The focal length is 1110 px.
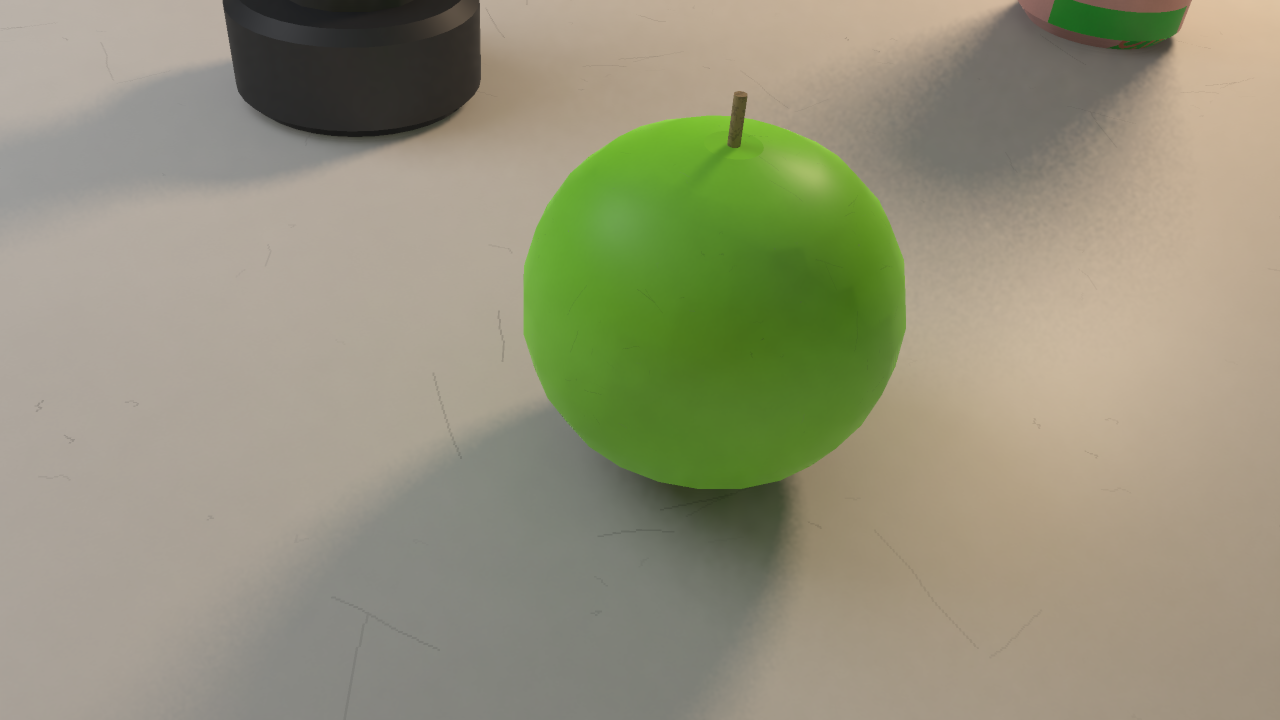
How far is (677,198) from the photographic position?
0.646ft

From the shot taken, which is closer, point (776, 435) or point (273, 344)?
point (776, 435)

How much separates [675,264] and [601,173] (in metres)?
0.028

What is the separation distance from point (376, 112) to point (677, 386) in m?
0.187

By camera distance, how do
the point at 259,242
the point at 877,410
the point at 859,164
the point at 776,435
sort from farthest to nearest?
the point at 859,164, the point at 259,242, the point at 877,410, the point at 776,435

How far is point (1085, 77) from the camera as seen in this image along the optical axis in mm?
425

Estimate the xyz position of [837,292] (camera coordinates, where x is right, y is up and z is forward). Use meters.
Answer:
(0.035, 0.012, 0.196)

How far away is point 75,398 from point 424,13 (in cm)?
15.9

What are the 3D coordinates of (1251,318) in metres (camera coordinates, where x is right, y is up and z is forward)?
(0.167, 0.011, 0.304)

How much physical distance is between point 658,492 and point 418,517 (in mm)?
50

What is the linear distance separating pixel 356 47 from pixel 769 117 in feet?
0.454

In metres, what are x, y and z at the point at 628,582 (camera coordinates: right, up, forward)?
(-0.002, -0.043, 0.216)

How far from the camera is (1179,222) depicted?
34.3 cm

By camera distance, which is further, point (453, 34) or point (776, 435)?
point (453, 34)

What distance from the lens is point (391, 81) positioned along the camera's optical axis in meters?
0.336

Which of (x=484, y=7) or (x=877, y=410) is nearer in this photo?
(x=877, y=410)

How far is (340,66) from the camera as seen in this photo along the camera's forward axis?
0.329m

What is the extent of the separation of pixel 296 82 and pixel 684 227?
18.8 cm

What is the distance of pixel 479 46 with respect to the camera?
0.367 m

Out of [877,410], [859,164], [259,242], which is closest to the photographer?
[877,410]

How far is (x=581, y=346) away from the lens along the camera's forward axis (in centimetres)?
20.2

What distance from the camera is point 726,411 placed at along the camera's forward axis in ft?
0.645

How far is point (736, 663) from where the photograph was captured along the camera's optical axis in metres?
0.203
